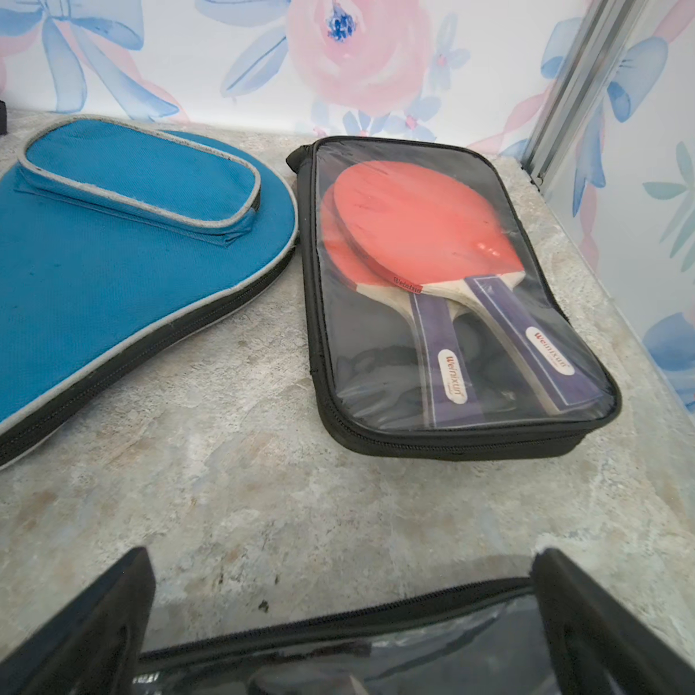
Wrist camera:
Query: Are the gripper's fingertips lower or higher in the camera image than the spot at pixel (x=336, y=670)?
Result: higher
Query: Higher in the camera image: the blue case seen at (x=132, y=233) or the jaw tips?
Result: the blue case seen at (x=132, y=233)
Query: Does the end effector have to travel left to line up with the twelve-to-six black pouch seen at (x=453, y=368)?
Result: no
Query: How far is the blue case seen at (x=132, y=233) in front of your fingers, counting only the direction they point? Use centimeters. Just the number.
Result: 19.0
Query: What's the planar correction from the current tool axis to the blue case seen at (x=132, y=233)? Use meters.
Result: left by 0.144; up by 0.037
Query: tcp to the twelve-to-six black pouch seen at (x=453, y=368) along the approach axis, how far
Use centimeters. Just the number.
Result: 12.6
